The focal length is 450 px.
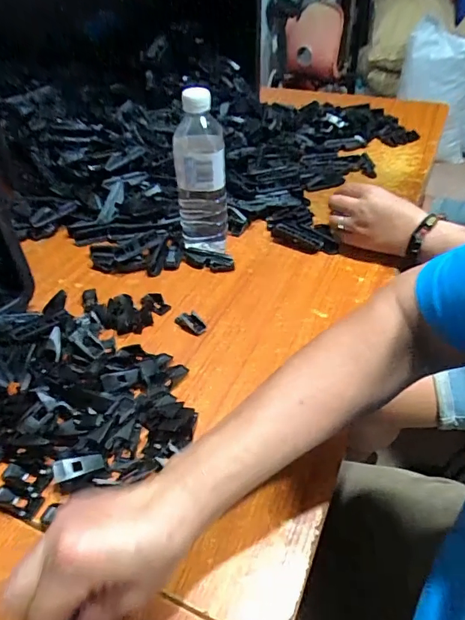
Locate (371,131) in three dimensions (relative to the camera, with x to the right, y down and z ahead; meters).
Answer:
(0.301, -0.387, 0.978)

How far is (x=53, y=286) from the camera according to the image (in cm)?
60.4

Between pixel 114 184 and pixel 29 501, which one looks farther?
pixel 114 184

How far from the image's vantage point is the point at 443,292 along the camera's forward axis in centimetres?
29.8

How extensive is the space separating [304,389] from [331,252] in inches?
14.06

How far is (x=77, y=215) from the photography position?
2.337ft

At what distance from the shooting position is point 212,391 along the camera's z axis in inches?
18.07

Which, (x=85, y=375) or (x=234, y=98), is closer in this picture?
(x=85, y=375)

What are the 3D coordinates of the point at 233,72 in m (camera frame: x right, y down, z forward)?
(0.002, -0.558, 1.061)

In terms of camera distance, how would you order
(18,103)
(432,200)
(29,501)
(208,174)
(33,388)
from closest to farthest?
(29,501) < (33,388) < (208,174) < (18,103) < (432,200)

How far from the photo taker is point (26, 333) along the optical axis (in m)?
0.500

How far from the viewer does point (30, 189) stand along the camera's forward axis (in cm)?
73.9

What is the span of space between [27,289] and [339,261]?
40.8 cm

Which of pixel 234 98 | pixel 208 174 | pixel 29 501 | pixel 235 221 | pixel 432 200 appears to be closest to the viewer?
pixel 29 501

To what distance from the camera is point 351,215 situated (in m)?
0.599

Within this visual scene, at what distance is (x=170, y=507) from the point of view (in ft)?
0.961

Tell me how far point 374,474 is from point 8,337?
1.497 feet

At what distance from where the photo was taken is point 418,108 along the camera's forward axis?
1.138m

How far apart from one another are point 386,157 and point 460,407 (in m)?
0.542

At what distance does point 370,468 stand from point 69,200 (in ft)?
1.948

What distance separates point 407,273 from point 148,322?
304mm

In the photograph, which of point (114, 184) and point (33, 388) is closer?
point (33, 388)

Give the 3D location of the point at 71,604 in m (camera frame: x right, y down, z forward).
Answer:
(-0.093, 0.170, 0.261)
